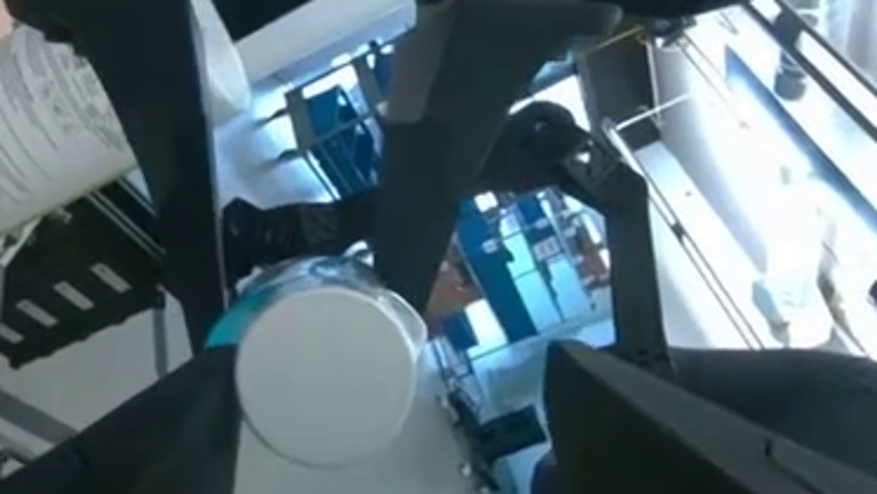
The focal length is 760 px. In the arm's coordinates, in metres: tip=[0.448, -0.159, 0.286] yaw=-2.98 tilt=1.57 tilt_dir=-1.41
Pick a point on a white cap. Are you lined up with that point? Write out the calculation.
White cap: pixel (325, 363)
Spot straight below the gripper: below the image
Error right in the image ≈ -0.011 m
Error up in the image ≈ -0.010 m (measured in the arm's xy plane; from this camera angle, the point appears above the landing spot)
Image right, in the arm's axes = (cos(yaw), sin(yaw)) = (cos(-2.98), sin(-2.98)) = (-0.987, -0.161)
Image up, in the arm's axes = (-sin(yaw), cos(yaw)) = (0.161, -0.987)
Move = error right * image right + error up * image up = -0.011 * (-0.987, -0.161) + (-0.010) * (0.161, -0.987) = (0.009, 0.012) m
Target = tip + move = (0.448, -0.159) + (0.009, 0.012) = (0.457, -0.147) m
Length of the move = sqrt(0.009^2 + 0.012^2) = 0.015 m
Lined up (within 0.02 m)? 0.015 < 0.02, so yes
